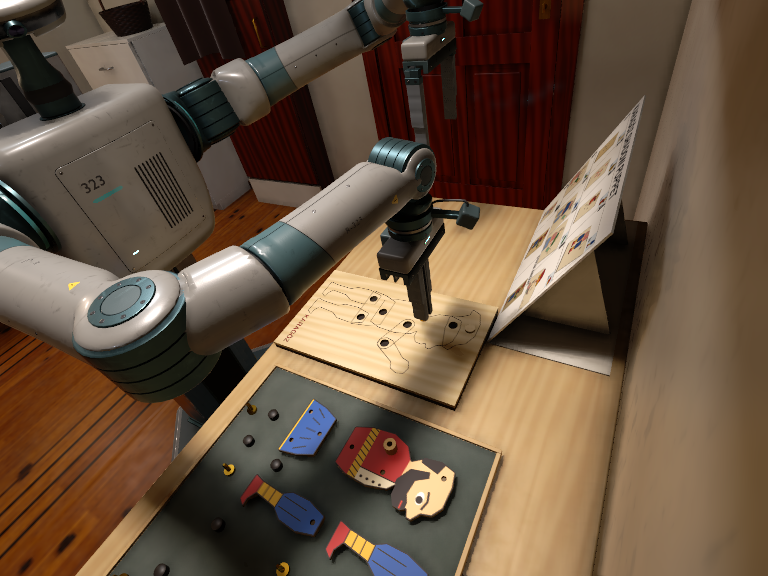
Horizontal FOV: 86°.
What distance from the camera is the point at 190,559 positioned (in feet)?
1.787

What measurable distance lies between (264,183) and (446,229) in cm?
205.5

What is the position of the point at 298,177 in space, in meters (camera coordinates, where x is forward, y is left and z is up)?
(2.533, 0.523, 0.676)

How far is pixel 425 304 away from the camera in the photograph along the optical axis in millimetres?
670

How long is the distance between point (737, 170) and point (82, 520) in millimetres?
1913

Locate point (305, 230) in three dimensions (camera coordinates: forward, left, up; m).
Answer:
(0.417, 0.079, 0.058)

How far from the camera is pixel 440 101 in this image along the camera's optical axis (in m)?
1.958

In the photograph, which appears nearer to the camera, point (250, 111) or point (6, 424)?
point (250, 111)

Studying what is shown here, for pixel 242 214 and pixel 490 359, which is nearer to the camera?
pixel 490 359

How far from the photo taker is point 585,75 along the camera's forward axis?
5.277ft

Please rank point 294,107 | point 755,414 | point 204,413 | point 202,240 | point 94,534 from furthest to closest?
point 294,107
point 94,534
point 204,413
point 202,240
point 755,414

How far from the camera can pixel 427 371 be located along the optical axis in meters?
0.685

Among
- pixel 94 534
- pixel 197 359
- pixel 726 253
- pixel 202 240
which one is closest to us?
pixel 726 253

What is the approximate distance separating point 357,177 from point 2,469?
2055 mm

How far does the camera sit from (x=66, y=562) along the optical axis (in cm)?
132.1

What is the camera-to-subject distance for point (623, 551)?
356 millimetres

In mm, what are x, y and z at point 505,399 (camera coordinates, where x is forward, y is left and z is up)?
(641, -188, -173)

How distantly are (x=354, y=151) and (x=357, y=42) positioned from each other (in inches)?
58.98

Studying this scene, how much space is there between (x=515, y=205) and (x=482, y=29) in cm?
82.0

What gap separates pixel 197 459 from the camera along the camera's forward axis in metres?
0.645

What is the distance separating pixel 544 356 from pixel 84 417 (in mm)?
1914

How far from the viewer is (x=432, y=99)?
6.465ft

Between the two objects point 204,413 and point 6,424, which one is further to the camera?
point 6,424
